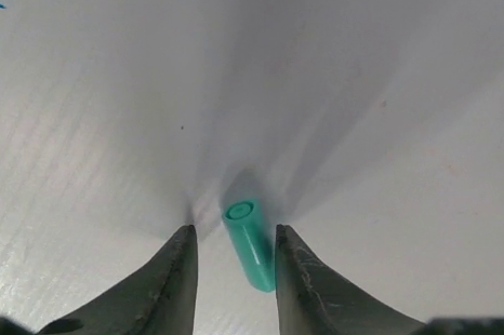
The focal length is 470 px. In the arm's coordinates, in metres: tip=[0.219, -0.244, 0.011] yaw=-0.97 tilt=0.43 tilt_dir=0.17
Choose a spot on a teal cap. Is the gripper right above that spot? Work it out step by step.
Teal cap: at (242, 216)
Going straight down, the gripper lands at: (235, 235)
Error right in the image ≈ 0.003 m
Error up in the image ≈ 0.006 m
Image right, in the arm's axes = (cos(yaw), sin(yaw)) = (cos(-0.97), sin(-0.97)) = (0.565, -0.825)
Image up, in the arm's axes = (-sin(yaw), cos(yaw)) = (0.825, 0.565)
Move = error right × image right + error up × image up = 0.003 × (0.565, -0.825) + 0.006 × (0.825, 0.565) = (0.007, 0.001) m
New position = tip + move = (0.219, -0.244) + (0.007, 0.001) = (0.226, -0.243) m
Distance to move = √(0.007² + 0.001²) = 0.007 m
Lined up (within 0.02 m)? 0.007 < 0.02, so yes
